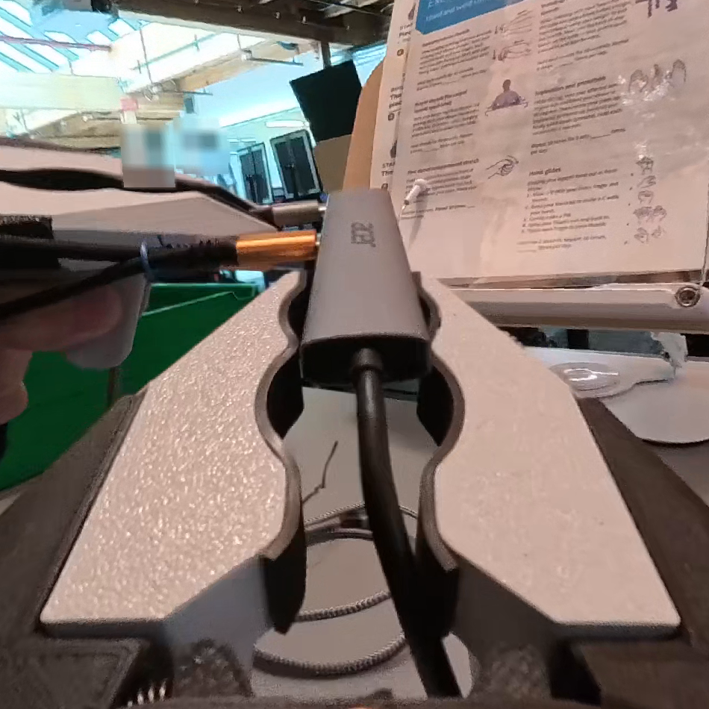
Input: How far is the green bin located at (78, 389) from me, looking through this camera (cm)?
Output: 47.3
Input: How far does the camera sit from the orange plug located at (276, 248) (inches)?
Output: 6.5
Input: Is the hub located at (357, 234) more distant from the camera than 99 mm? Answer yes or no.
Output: yes
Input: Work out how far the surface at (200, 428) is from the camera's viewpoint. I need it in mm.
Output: 88
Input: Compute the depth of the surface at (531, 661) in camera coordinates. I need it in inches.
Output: 2.4
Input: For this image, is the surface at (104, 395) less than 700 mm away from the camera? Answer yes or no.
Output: yes
